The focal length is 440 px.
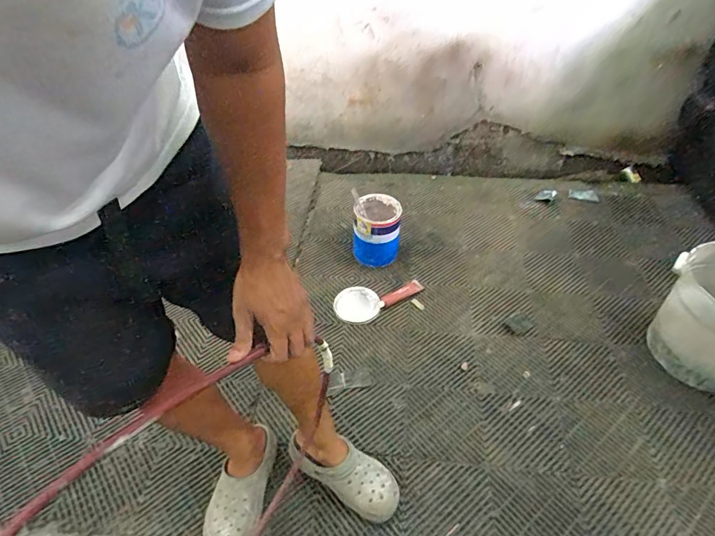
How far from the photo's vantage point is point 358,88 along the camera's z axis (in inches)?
76.78

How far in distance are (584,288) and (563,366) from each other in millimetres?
433

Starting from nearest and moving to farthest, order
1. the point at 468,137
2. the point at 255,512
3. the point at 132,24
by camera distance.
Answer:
the point at 132,24 → the point at 255,512 → the point at 468,137

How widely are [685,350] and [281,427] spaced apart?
1.185 metres

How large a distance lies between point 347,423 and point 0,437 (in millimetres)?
918

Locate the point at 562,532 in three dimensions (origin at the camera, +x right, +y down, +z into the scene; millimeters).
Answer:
(467, 605, 1003)

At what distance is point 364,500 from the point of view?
98.1 cm

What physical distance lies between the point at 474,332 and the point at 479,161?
119.8cm

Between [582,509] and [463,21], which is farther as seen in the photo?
[463,21]

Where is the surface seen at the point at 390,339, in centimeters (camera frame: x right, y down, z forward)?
(10.3, 22.3, 136.9)

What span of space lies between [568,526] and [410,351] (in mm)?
575

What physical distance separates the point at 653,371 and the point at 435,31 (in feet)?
4.781

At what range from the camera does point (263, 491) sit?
1.009 m

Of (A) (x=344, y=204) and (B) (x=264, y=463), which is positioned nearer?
(B) (x=264, y=463)

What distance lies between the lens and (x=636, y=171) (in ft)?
6.368

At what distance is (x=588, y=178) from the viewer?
214.6 centimetres

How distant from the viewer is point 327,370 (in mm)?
800

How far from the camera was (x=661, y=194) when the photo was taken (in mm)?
1696

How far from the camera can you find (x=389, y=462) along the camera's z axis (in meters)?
1.093

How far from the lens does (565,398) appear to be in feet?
4.220

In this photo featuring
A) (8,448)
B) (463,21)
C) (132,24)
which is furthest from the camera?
(463,21)

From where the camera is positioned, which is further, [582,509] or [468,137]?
[468,137]

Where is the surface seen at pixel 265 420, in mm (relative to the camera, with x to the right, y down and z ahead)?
(-246, 410, 1178)
